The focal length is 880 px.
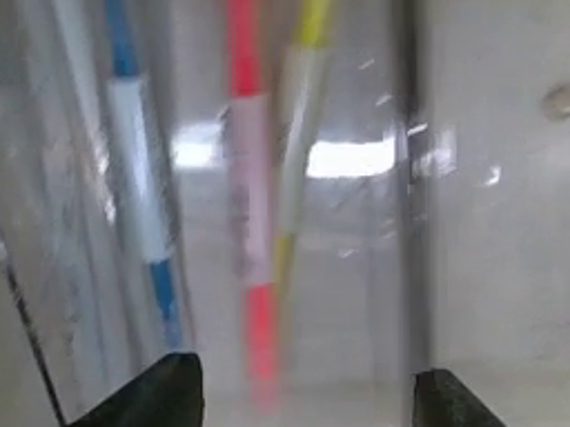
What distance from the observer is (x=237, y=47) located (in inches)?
8.03

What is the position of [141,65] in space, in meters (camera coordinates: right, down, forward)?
(-0.033, -0.034, 0.206)

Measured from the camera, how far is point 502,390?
0.255 meters

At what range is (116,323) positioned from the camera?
243 millimetres

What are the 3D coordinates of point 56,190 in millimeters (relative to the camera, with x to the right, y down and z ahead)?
(-57, -6, 224)

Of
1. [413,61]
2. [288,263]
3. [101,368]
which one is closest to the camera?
[413,61]

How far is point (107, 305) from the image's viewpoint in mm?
240

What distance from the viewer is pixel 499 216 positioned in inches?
8.83

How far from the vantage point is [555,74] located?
204 mm

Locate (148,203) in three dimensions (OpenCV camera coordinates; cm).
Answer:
(-3.3, -0.2, 21.8)

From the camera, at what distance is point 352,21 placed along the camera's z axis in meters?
0.200

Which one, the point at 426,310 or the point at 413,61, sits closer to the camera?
the point at 413,61

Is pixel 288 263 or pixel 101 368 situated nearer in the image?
pixel 288 263

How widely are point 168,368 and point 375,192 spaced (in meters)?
0.099

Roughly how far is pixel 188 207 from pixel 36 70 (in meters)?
0.049

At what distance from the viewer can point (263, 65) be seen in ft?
0.676

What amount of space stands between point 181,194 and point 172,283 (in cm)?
2.6

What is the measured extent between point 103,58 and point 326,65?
0.166 ft

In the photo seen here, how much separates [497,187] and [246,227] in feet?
0.214

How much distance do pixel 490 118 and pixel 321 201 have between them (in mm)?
47

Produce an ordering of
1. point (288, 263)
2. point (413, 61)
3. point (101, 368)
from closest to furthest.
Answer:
point (413, 61) < point (288, 263) < point (101, 368)

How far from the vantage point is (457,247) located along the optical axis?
230 mm
